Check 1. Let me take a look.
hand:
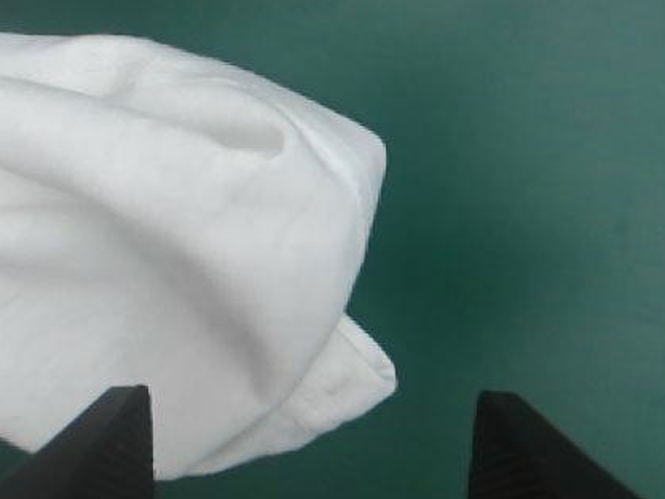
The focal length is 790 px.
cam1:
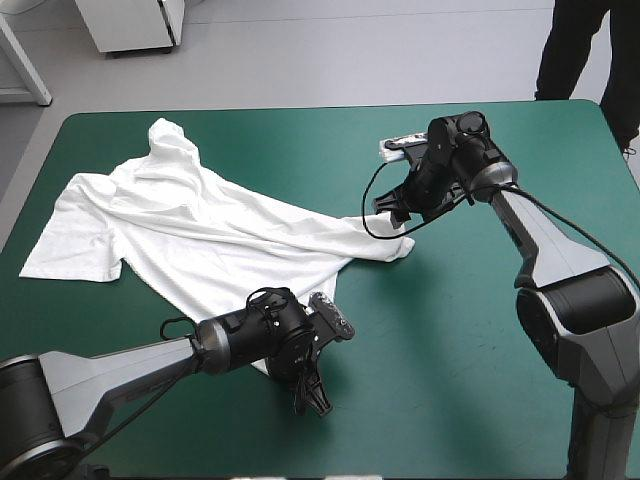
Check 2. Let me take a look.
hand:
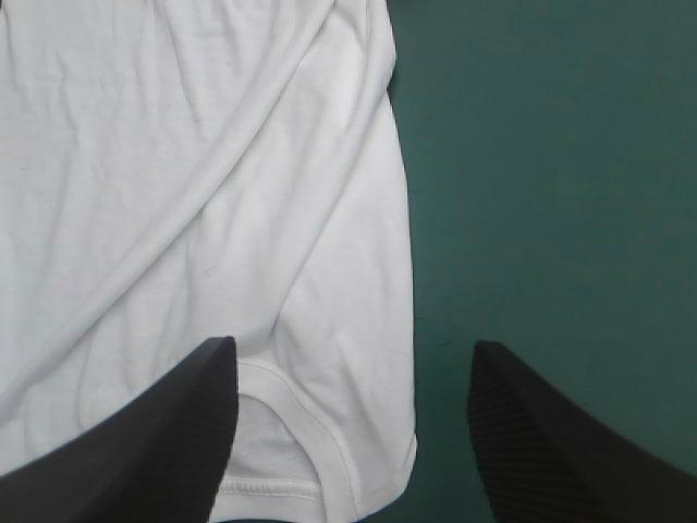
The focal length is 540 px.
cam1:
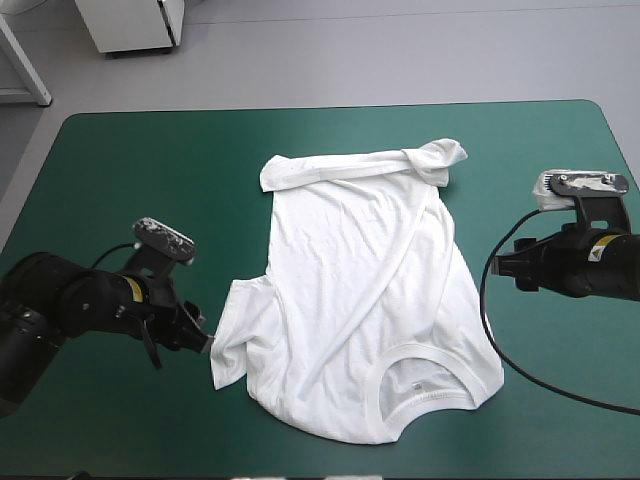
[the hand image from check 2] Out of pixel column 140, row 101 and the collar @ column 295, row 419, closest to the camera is the collar @ column 295, row 419.
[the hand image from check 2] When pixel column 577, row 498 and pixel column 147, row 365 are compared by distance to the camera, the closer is pixel column 577, row 498.
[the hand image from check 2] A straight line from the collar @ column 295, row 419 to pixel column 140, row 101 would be twenty-six centimetres long.
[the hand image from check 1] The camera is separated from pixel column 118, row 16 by eighteen centimetres.
